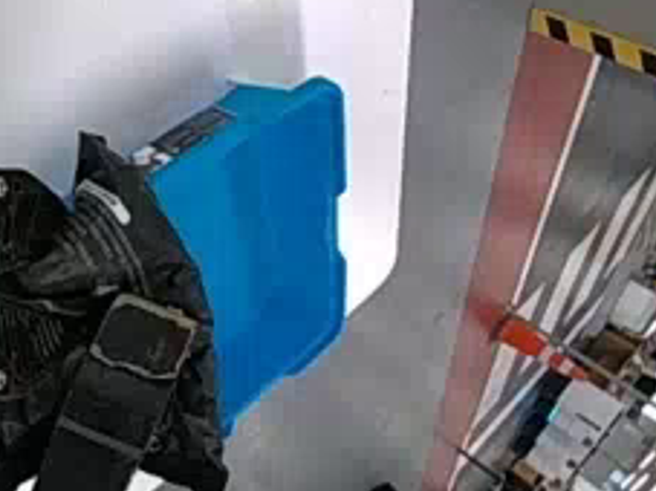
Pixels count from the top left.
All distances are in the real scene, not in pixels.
The vector from the spot at pixel (547,64) to the spot at pixel (189,99) has a length of 2.9 m.
The vector from the spot at pixel (611,437) to the spot at pixel (550,62) has a length of 6.5 m.
Relative to the camera, the spot at pixel (611,437) is deeper than the spot at pixel (458,154) by 5.2 m.
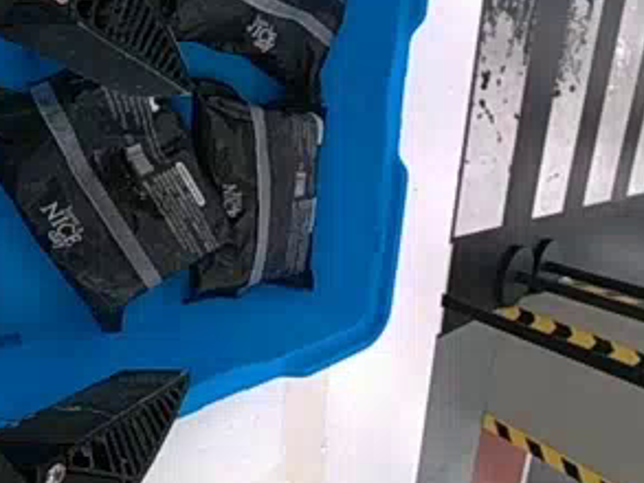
The vector from the spot at pixel (374,29) to the spot at pixel (29,233) has a length of 0.2 m.
The vector from the spot at pixel (537,141) to the spot at pixel (456,251) has a length of 0.8 m.
Relative to the camera, the spot at pixel (489,411) is deeper than the spot at pixel (537,141) by 0.3 m.
